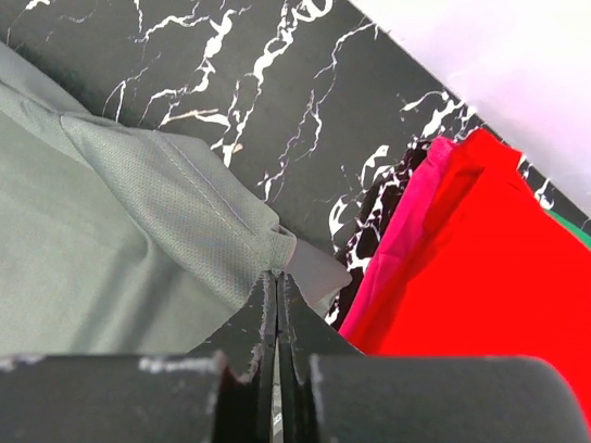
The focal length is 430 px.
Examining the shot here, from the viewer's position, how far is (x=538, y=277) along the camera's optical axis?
0.883ft

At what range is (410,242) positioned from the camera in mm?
306

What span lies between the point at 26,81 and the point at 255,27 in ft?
0.466

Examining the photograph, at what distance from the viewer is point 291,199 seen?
0.958ft

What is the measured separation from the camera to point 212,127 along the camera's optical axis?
0.893 ft

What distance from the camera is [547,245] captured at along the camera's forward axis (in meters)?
0.269

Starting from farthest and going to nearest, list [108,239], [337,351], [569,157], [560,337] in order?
[569,157]
[560,337]
[108,239]
[337,351]

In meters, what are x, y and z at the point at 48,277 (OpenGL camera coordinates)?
(-0.143, -0.032, -0.240)

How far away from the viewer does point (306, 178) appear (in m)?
0.296

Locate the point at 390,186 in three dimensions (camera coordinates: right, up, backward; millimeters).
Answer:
(70, 26, -319)

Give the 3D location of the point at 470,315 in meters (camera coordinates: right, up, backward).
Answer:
(0.107, -0.057, -0.260)

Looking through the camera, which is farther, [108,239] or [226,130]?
[226,130]

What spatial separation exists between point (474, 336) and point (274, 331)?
8.19 inches

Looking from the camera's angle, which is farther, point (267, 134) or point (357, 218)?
point (357, 218)

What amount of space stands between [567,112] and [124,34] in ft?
0.969

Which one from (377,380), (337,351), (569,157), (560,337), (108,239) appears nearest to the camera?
(377,380)

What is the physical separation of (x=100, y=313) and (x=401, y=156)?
0.233 metres

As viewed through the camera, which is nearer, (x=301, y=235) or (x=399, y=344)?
(x=399, y=344)

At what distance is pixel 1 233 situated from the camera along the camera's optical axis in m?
0.231

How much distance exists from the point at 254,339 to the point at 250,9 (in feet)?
0.834

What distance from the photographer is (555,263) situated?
271 millimetres

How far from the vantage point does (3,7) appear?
0.230 meters

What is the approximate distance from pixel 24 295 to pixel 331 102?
0.753 feet
